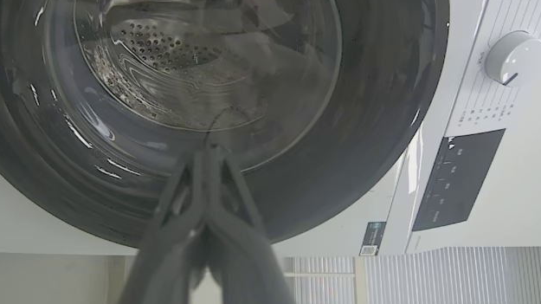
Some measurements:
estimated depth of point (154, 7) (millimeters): 437
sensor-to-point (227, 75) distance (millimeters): 481
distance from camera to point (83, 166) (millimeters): 469
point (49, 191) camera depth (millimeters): 465
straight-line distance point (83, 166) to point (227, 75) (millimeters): 195
